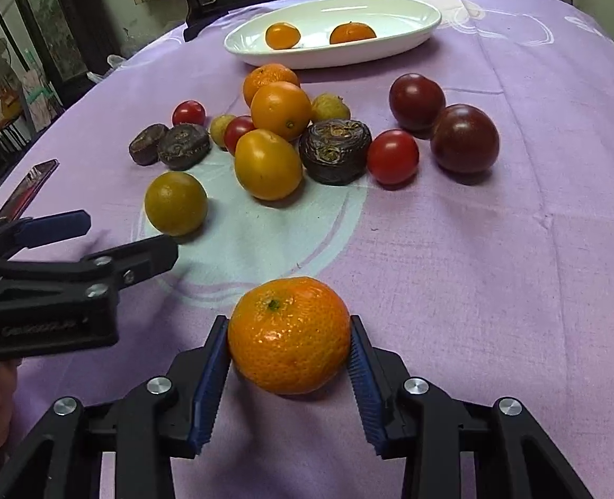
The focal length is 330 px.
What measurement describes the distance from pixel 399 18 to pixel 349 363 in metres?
0.41

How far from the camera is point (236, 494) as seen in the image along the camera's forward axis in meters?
0.10

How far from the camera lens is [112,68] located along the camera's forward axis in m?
1.03

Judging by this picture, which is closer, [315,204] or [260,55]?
[315,204]

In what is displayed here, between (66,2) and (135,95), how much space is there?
1.37m

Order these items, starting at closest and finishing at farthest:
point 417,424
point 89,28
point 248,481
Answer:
point 417,424 < point 248,481 < point 89,28

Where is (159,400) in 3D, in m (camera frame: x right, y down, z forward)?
(-0.035, 0.037, 0.067)

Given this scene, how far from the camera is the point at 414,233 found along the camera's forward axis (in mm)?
155

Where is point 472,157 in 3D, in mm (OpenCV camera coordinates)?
(88, -48, 152)

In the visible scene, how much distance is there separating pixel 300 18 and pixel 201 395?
482 mm

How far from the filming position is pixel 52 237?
16.4 cm

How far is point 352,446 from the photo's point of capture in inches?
4.11

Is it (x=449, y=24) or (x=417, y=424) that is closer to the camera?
(x=417, y=424)

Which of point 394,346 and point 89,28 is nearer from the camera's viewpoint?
point 394,346

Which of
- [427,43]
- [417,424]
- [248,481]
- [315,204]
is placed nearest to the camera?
[417,424]

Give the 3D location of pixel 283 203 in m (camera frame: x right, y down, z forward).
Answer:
(-0.014, -0.026, 0.186)

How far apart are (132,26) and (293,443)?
6.051 ft

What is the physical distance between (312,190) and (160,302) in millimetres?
106

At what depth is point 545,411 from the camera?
0.09m

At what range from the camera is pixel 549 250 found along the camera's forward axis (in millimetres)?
129

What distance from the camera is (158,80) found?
0.39 metres

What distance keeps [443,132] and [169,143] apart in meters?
0.19

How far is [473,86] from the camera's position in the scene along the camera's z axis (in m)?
0.23
